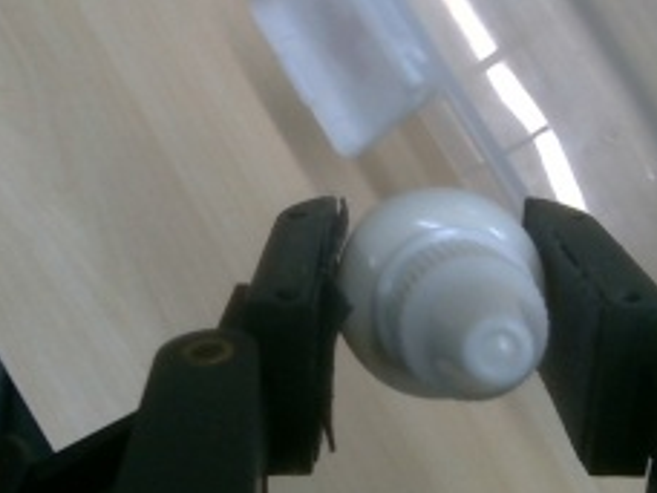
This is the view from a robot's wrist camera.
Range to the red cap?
Not in frame

